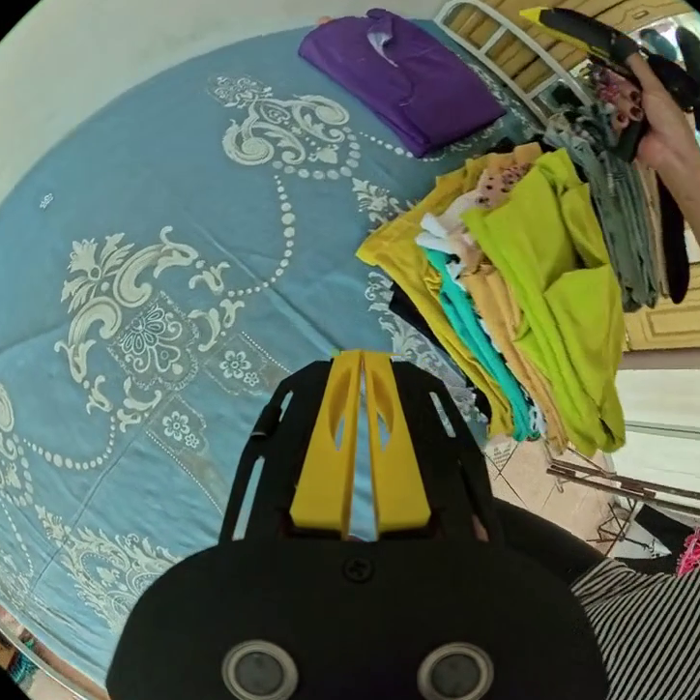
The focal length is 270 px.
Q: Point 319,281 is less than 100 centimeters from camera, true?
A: yes
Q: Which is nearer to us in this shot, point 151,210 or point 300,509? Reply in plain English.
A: Of point 300,509 and point 151,210, the one nearer the lens is point 300,509.
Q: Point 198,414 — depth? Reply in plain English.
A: Along the camera's viewing axis, point 198,414 is 32.1 centimeters out.
